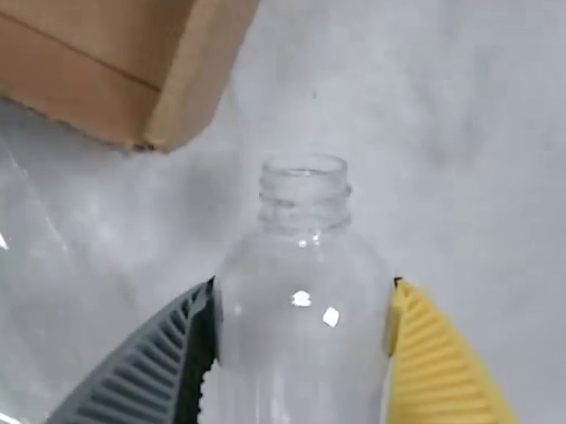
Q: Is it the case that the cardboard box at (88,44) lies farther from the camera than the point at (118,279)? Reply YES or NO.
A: NO
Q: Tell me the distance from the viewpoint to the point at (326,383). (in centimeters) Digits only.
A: 11.5
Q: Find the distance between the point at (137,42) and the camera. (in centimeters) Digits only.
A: 14.2
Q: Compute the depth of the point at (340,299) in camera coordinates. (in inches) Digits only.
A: 4.5
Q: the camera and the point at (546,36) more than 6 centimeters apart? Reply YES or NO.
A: YES
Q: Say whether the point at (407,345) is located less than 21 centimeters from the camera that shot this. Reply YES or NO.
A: YES
